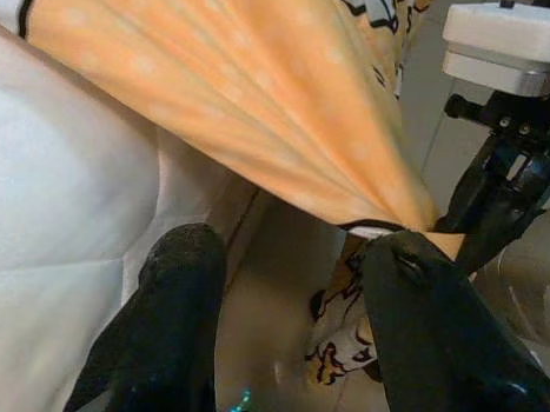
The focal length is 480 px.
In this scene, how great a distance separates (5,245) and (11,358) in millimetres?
56

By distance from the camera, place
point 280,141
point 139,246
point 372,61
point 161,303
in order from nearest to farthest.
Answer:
point 161,303
point 280,141
point 139,246
point 372,61

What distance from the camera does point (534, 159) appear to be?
9.42 inches

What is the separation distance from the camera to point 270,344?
2.754ft

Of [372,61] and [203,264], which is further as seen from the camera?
[372,61]

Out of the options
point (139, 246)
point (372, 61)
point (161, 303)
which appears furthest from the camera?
point (372, 61)

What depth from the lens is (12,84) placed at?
25.0 cm

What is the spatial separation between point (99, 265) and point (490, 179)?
0.213 meters

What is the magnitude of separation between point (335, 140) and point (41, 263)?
0.163 meters

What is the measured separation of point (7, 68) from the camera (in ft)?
0.825

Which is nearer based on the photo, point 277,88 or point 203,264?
point 203,264

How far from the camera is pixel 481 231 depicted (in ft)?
0.805

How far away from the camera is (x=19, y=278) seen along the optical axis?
23.5cm

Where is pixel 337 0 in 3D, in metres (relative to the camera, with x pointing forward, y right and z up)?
(0.336, 0.043, 0.141)

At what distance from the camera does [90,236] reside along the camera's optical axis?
259mm

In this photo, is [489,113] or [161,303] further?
[489,113]

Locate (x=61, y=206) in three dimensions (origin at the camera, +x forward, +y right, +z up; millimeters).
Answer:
(249, -112, 0)

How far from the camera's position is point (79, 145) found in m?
0.255

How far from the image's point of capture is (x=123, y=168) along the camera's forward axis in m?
0.265

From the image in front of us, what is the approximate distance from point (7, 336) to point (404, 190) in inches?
8.22

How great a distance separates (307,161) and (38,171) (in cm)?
14.0

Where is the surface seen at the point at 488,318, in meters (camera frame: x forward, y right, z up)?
(0.071, 0.031, -0.017)

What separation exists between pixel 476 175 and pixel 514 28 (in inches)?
3.56
